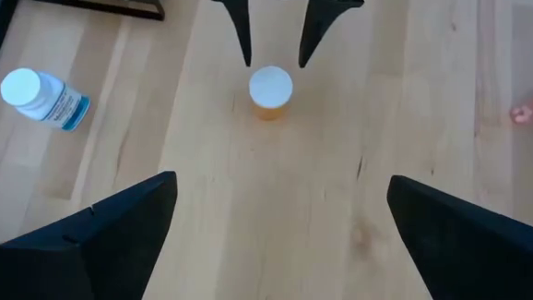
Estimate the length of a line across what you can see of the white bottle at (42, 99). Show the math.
Real size ≈ 4.8 cm
Opposite edges: (33, 118), (54, 77)
Size in pixels = √((54 − 33)² + (118 − 77)²) = 46 px
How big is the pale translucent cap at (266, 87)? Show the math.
Real size ≈ 4.5 cm
Opposite edges: (249, 87), (292, 87)
Size in pixels = 292 − 249 = 43 px
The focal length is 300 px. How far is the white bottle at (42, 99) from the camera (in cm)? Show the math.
Distance = focal length × real size ÷ size in pixels = 300 × 4.8 ÷ 46 = 31.3 cm
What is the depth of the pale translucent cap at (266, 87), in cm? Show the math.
Distance = focal length × real size ÷ size in pixels = 300 × 4.5 ÷ 43 = 31.4 cm
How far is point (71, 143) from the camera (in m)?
0.364
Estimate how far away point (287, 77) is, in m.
0.313
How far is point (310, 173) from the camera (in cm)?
35.9
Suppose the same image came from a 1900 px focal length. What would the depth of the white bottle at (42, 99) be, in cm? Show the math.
Distance = focal length × real size ÷ size in pixels = 1900 × 4.8 ÷ 46 = 198.3 cm
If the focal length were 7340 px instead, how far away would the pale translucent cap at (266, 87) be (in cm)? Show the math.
Distance = focal length × real size ÷ size in pixels = 7340 × 4.5 ÷ 43 = 768.1 cm
